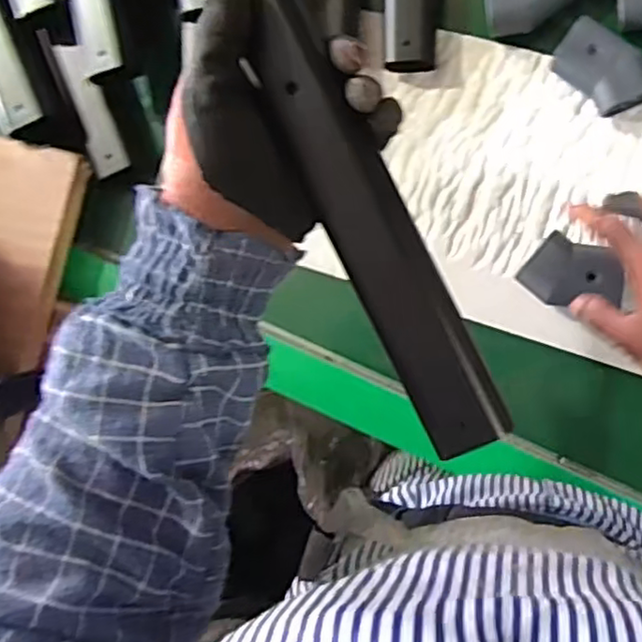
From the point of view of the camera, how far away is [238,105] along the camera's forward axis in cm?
32.7

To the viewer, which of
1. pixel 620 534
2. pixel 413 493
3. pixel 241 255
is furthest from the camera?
pixel 413 493

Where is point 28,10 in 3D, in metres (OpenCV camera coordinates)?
(-0.232, -0.265, 0.607)

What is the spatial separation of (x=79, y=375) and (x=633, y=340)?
0.307m

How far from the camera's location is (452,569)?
0.932ft

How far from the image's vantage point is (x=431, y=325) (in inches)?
13.31

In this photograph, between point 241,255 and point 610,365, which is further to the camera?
point 610,365

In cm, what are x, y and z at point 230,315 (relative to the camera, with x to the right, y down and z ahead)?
(-3.8, -0.5, 34.2)

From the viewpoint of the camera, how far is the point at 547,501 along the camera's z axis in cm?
41.3

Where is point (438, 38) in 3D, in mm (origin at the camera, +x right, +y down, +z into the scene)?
(102, -241, 529)

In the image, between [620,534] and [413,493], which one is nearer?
[620,534]

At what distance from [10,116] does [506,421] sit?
1.636ft

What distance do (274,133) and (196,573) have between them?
8.45 inches

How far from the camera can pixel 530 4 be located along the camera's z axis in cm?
48.5

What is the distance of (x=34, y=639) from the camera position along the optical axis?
1.027 ft

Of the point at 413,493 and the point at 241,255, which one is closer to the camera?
the point at 241,255

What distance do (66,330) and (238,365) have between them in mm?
78

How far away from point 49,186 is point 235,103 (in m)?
0.335

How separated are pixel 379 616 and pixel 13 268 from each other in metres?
0.479

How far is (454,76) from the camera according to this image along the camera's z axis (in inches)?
20.89

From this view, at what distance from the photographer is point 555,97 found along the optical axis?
500 millimetres

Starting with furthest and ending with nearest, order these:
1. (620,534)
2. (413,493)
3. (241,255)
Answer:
(413,493) > (620,534) > (241,255)

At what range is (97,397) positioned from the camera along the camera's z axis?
32.4cm
